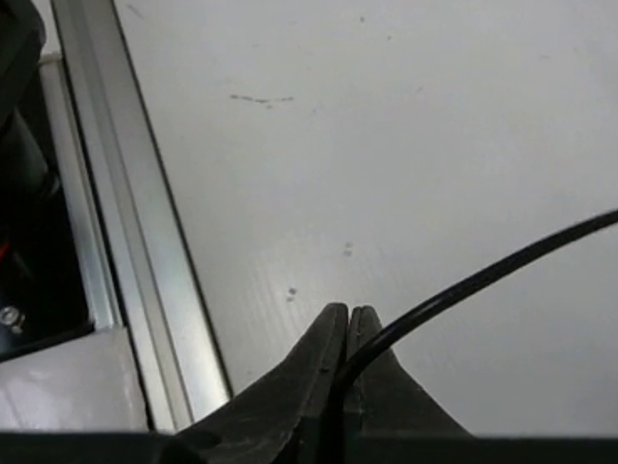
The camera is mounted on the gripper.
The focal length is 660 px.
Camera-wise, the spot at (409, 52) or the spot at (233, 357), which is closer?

the spot at (233, 357)

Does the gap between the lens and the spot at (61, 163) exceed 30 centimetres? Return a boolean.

true

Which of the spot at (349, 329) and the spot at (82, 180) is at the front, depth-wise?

the spot at (349, 329)

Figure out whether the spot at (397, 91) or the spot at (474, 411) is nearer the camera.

the spot at (474, 411)

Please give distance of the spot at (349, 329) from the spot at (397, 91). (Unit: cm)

33.1 centimetres

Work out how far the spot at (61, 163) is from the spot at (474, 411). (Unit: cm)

27.4 centimetres

